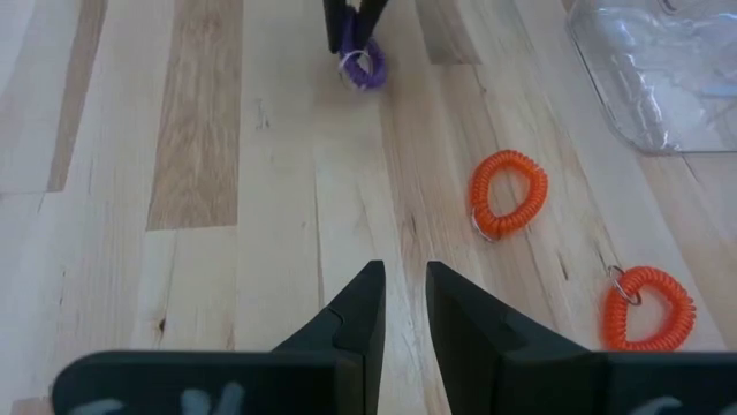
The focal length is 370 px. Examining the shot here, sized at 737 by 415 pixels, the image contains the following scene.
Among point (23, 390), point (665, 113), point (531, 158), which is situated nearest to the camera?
point (23, 390)

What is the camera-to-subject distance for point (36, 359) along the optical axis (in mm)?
162

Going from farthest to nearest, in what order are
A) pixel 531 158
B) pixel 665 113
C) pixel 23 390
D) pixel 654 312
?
1. pixel 665 113
2. pixel 531 158
3. pixel 654 312
4. pixel 23 390

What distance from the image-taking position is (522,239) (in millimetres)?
216

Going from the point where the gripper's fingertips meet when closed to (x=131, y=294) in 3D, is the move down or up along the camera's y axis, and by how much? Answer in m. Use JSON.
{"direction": "down", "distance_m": 0.022}

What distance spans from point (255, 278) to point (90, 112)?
0.467 ft

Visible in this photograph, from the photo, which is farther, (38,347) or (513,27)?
(513,27)

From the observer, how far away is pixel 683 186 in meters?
0.248

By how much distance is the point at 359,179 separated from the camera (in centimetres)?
22.0

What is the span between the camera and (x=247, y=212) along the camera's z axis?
0.203 metres

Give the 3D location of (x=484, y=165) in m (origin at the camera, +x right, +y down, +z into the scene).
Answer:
(0.069, -0.027, 0.228)

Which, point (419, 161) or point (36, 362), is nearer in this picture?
point (36, 362)

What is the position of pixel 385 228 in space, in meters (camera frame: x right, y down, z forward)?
(0.008, 0.010, 0.209)

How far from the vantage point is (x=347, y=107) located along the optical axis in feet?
0.790

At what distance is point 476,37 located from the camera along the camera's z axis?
28.5cm

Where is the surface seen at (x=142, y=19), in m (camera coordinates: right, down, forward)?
(-0.155, -0.130, 0.252)

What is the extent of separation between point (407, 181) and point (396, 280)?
2.39 inches

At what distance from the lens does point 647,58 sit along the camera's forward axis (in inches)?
11.79

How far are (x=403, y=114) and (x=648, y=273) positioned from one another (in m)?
0.171

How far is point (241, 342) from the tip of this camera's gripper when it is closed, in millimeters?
106

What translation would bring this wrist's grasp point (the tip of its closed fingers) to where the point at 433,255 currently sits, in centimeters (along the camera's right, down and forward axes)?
(2.4, 0.6, 9.6)

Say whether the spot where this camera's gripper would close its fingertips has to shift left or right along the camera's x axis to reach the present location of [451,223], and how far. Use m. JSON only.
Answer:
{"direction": "right", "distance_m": 0.036}

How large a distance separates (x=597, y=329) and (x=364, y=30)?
0.697 ft

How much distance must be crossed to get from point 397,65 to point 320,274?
0.158 m

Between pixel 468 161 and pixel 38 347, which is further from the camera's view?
pixel 468 161

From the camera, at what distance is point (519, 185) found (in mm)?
232

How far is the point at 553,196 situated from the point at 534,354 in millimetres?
198
